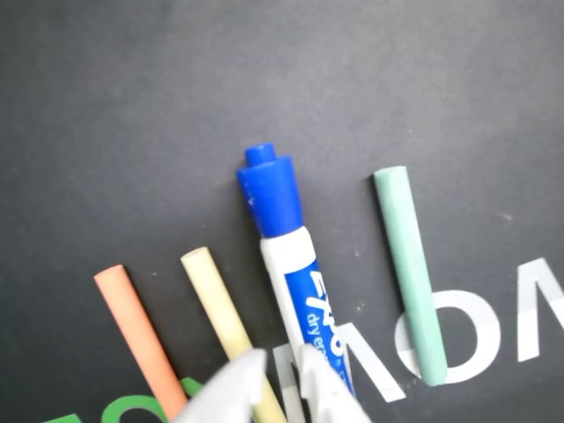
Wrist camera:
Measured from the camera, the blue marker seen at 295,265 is 3.7 inches away.
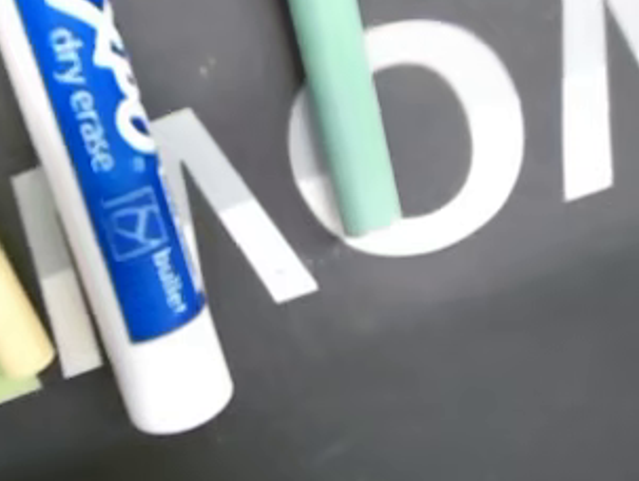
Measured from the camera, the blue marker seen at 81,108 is 3.9 inches away.
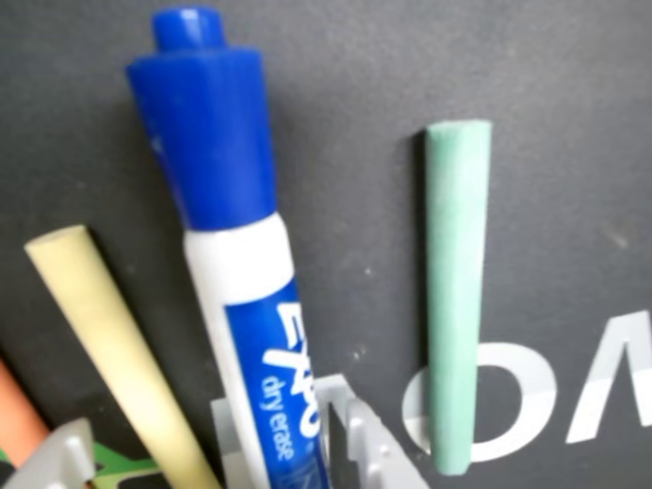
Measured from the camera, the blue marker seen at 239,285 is 2.1 inches away.
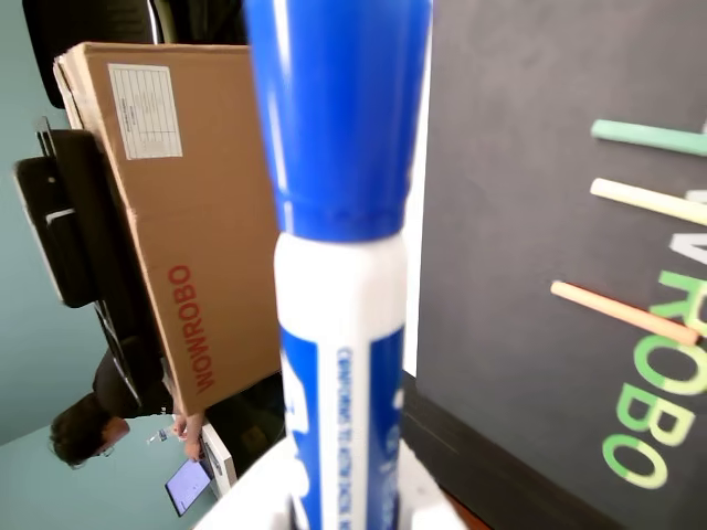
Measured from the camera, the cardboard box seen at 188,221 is 15.8 inches away.
